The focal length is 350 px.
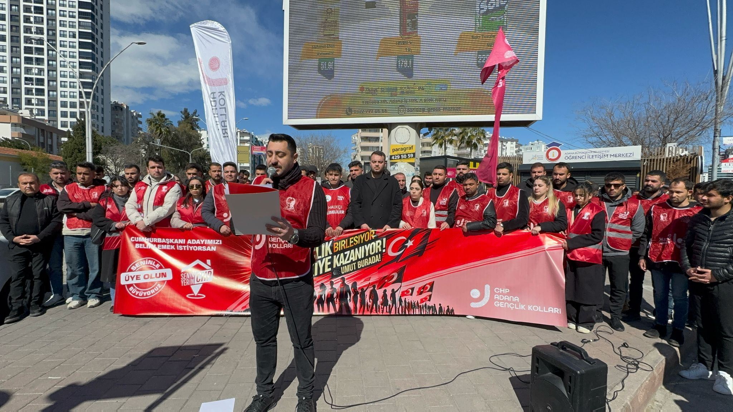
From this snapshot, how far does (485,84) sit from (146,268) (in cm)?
1194

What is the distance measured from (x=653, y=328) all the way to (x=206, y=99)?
30.6ft

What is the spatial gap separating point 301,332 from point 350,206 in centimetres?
292

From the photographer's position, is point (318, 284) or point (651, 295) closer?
point (318, 284)

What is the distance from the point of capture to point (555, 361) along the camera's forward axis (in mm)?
2359

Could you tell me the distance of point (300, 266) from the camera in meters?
2.50

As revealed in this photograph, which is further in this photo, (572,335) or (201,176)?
(201,176)

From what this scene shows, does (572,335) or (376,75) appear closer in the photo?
(572,335)

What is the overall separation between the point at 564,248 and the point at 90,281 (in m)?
6.35

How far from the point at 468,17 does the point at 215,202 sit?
11.6m

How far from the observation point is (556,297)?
4184 millimetres

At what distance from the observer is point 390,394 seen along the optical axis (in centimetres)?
281

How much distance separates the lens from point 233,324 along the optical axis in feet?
13.9

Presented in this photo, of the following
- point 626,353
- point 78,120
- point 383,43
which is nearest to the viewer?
point 626,353

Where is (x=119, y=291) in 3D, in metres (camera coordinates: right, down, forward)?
(-3.11, 1.08, 4.41)

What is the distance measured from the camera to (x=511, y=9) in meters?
11.9

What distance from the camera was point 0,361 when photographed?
327 cm

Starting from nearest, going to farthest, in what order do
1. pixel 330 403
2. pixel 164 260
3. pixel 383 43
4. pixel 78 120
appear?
pixel 330 403 < pixel 164 260 < pixel 383 43 < pixel 78 120

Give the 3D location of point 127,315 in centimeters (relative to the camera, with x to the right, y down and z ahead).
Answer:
(-305, 139, 446)

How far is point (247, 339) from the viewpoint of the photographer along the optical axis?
3777 mm

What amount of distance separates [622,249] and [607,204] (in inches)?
24.3

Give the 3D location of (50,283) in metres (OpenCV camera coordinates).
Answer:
(-4.60, 1.13, 5.10)

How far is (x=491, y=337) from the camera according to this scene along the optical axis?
392 centimetres
